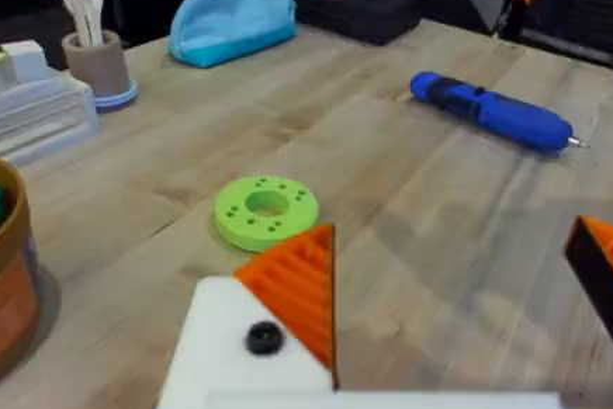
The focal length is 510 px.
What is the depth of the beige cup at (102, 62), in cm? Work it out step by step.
True size ≈ 5.5 cm
Opposite edges: (71, 70), (123, 57)
Size in pixels = √((123 − 71)² + (70 − 57)²) = 54 px
Depth = focal length × true size ÷ size in pixels = 510 × 5.5 ÷ 54 = 51.9 cm
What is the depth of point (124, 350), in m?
0.33
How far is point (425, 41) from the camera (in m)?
0.87
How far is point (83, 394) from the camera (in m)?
0.30
